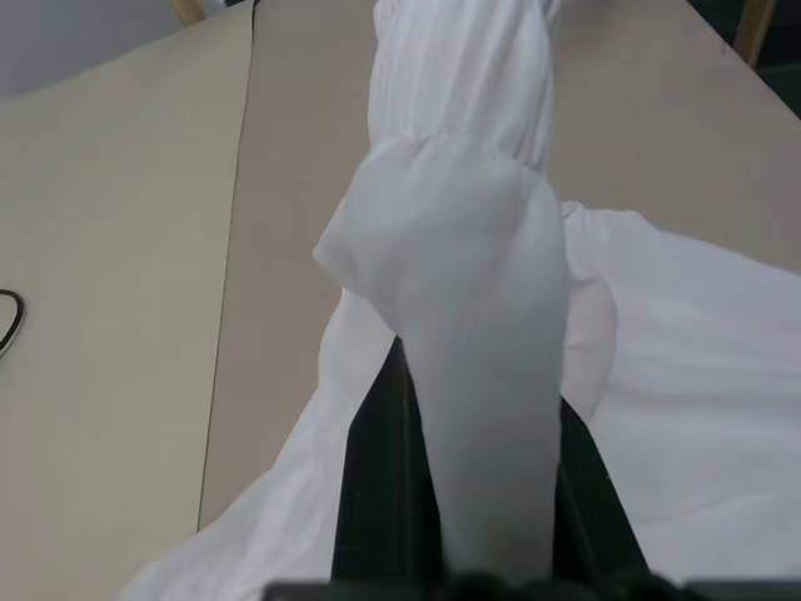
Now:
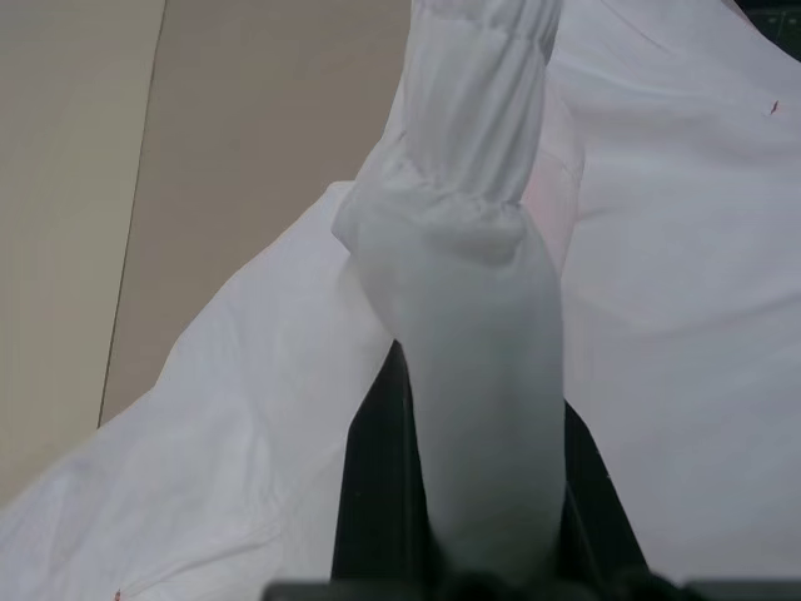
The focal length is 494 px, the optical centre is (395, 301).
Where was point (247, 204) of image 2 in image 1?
[312, 286]
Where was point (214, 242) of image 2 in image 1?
[283, 321]
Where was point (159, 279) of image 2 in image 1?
[233, 356]
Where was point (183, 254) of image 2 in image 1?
[254, 333]
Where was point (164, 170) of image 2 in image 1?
[237, 253]
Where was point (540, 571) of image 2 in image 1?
on the gripper
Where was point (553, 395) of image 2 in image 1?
on the gripper
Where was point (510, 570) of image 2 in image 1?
on the gripper
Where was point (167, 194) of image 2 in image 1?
[239, 276]
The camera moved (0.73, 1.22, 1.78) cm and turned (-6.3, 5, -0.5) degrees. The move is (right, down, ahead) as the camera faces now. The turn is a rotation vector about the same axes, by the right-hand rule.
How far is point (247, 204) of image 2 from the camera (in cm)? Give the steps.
Match in image 1: (312, 286)
Lens distortion: small
Corrected for the turn = (312, 286) rotated by (6.3, -5, 0.5) degrees = (266, 229)
Shift in y = 229 − 204 = 25 px
Pixels from centre = 229 − 301 = -72 px
Depth = (focal length × move down − pixels from centre × move ahead) / shift = (494 × 1.22 − (-72) × 1.78) / 25 = (602.68 − (-128.16)) / 25 = 730.84 / 25 = 29.2 cm
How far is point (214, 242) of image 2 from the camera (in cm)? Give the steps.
Match in image 1: (283, 321)
Lens distortion: small
Corrected for the turn = (283, 321) rotated by (6.3, -5, 0.5) degrees = (236, 265)
Shift in y = 265 − 242 = 23 px
Pixels from centre = 265 − 301 = -36 px
Depth = (focal length × move down − pixels from centre × move ahead) / shift = (494 × 1.22 − (-36) × 1.78) / 23 = (602.68 − (-64.08)) / 23 = 666.76 / 23 = 29.0 cm
